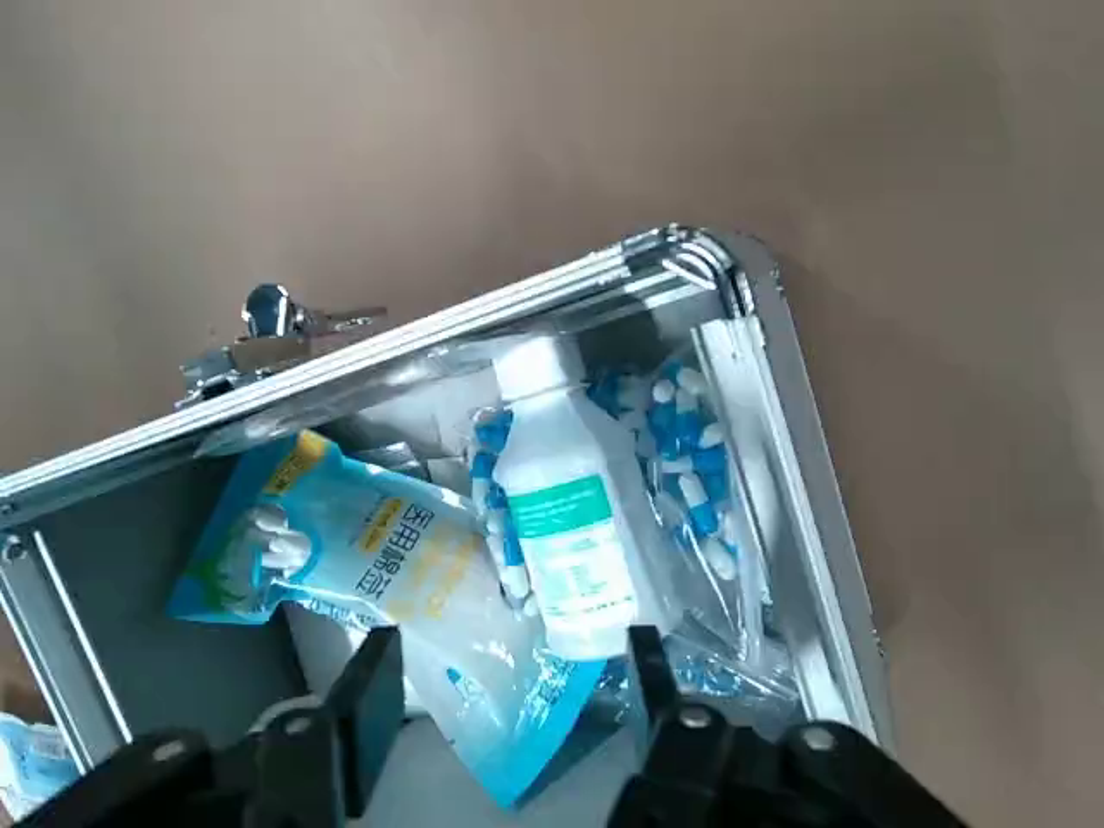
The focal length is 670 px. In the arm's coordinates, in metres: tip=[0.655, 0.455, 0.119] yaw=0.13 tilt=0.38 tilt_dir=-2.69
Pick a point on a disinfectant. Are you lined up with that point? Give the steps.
Disinfectant: at (561, 520)
Spot straight below the gripper: (583, 564)
Gap right in the picture ≈ -0.007 m
Gap up in the picture ≈ 0.012 m
Picture right, in the arm's axes = (cos(yaw), sin(yaw)) = (cos(0.13), sin(0.13)) = (0.992, 0.130)
Picture up, in the arm's axes = (-sin(yaw), cos(yaw)) = (-0.130, 0.992)
Move = gap right × picture right + gap up × picture up = -0.007 × (0.992, 0.130) + 0.012 × (-0.130, 0.992) = (-0.009, 0.011) m
Target = tip + move = (0.655, 0.455) + (-0.009, 0.011) = (0.646, 0.466) m
Length of the move = √((-0.009)² + 0.011²) = 0.014 m
Lined up (within 0.02 m)? 0.014 < 0.02, so yes
